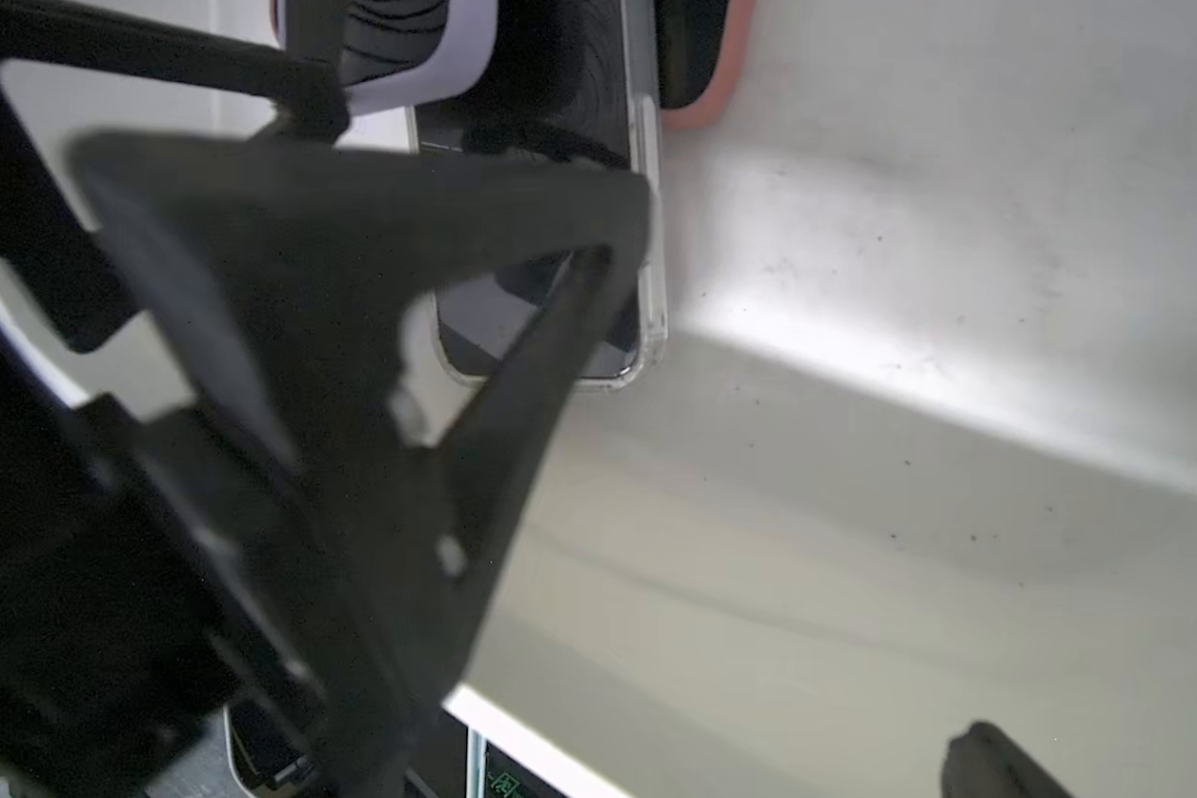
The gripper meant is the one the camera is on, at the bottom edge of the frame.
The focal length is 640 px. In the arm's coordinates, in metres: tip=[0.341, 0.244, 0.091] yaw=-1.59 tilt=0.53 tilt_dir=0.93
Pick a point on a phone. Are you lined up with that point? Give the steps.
Phone: at (597, 78)
Going straight down, the gripper lands at: (815, 551)
Error right in the picture ≈ -0.053 m
Error up in the picture ≈ 0.110 m
Picture right, in the arm's axes = (cos(yaw), sin(yaw)) = (cos(-1.59), sin(-1.59)) = (-0.019, -1.000)
Picture up, in the arm's axes = (-sin(yaw), cos(yaw)) = (1.000, -0.019)
Move = error right × picture right + error up × picture up = -0.053 × (-0.019, -1.000) + 0.110 × (1.000, -0.019) = (0.111, 0.051) m
New position = tip + move = (0.341, 0.244) + (0.111, 0.051) = (0.452, 0.295) m
Distance to move = √(0.111² + 0.051²) = 0.122 m
Lined up (within 0.02 m)? 0.122 ≥ 0.02, so no
